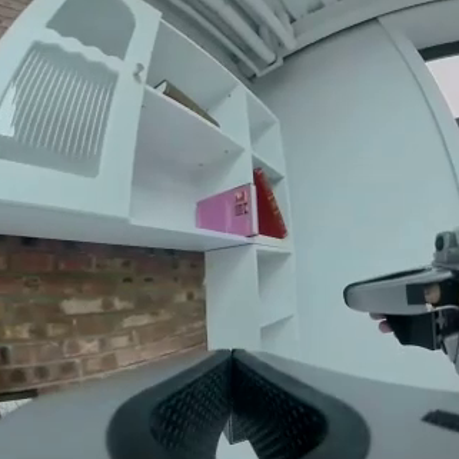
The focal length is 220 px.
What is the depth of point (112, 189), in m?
0.327
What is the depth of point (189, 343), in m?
0.798
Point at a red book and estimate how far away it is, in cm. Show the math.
Position in the image: (263, 205)
Edges: (265, 175), (273, 236)
Size in the image = √((273 - 265)² + (236 - 175)²) = 62 px
True size ≈ 22.2 cm
Distance = focal length · true size / size in the image = 220 · 22.2 / 62 = 78.8 cm
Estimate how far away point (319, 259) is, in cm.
109.2
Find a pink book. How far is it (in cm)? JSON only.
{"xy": [225, 213], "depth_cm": 68.2}
